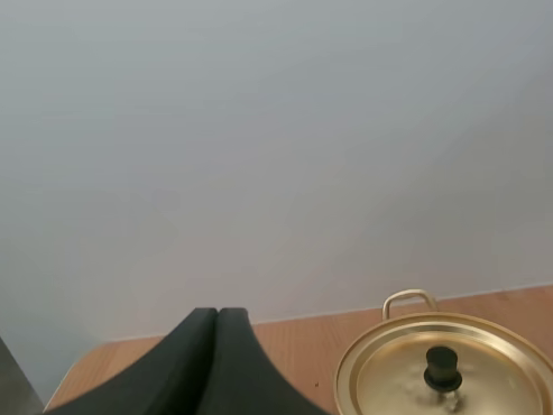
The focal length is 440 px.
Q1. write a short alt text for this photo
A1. a gold-coloured lid with a black knob on a wooden table, in front of a plain pale wall.

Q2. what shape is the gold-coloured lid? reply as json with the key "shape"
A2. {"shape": "round"}

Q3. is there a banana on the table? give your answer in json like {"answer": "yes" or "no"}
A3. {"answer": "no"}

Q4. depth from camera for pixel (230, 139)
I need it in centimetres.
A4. 47.0

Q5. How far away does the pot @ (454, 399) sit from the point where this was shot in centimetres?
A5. 32.3

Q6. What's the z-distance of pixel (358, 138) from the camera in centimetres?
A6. 46.7

